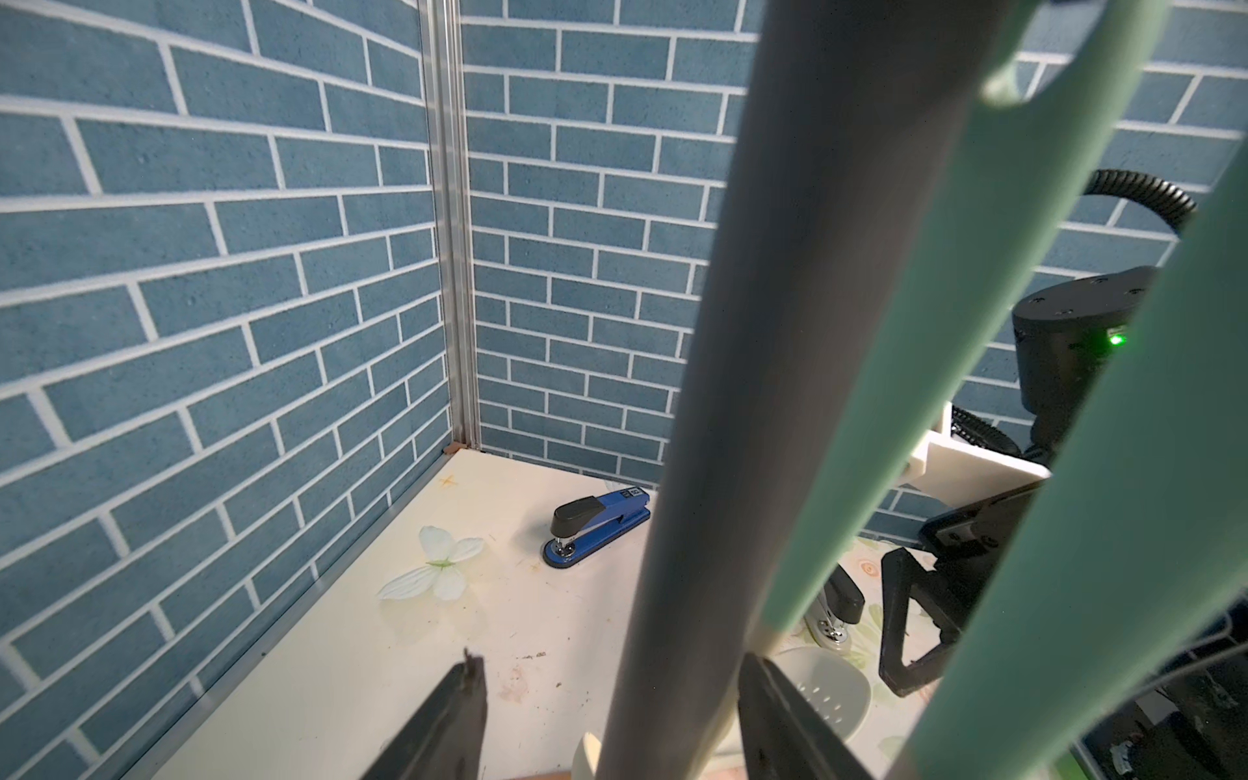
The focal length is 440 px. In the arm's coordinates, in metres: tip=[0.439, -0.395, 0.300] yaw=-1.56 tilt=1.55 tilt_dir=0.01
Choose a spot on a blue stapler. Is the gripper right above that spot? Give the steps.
Blue stapler: at (595, 526)
Spot straight below the gripper: (606, 700)
Error right in the picture ≈ 0.003 m
Error up in the picture ≈ 0.346 m
Picture right, in the arm's axes = (cos(yaw), sin(yaw)) = (cos(-1.56), sin(-1.56)) = (0.011, -1.000)
Picture up, in the arm's axes = (-sin(yaw), cos(yaw)) = (1.000, 0.011)
Move = error right × picture right + error up × picture up = 0.003 × (0.011, -1.000) + 0.346 × (1.000, 0.011) = (0.346, 0.001) m
Goal = tip + move = (0.439, -0.395) + (0.346, 0.001) = (0.785, -0.394) m
Length of the move = √(0.346² + 0.001²) = 0.346 m
Lined up (within 0.02 m)? 0.346 ≥ 0.02, so no
